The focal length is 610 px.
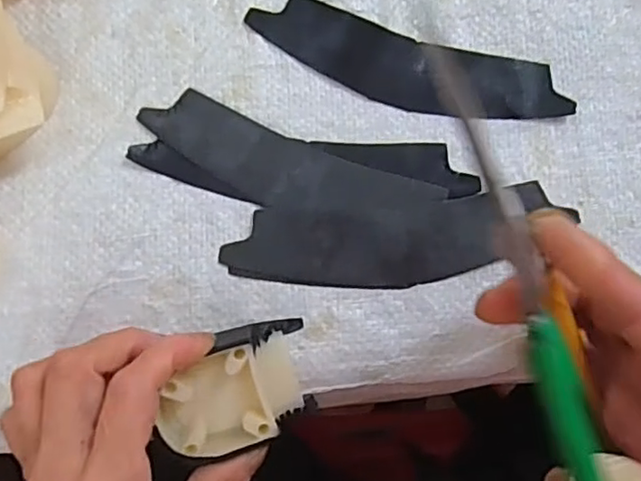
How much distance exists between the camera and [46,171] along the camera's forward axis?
285 millimetres

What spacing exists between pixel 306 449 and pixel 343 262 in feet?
0.78

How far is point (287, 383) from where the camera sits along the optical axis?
27.6cm

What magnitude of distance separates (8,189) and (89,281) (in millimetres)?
57

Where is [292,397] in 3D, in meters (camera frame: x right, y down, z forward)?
(-0.012, 0.070, 0.277)

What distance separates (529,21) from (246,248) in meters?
0.17

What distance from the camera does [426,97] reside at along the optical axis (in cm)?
28.8

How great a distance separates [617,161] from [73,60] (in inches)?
10.24

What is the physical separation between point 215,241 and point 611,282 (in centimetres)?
17.2

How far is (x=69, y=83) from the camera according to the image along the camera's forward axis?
0.948 ft

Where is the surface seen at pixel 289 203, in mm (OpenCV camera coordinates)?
(-14, -17, 279)

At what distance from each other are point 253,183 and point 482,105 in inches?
4.51

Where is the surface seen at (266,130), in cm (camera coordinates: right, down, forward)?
(-2.5, -5.1, 28.6)

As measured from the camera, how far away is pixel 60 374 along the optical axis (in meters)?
0.23

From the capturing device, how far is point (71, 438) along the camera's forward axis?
9.02 inches

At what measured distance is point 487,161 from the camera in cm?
28.3

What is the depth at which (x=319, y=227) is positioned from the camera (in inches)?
10.87

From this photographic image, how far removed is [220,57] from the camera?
0.29m
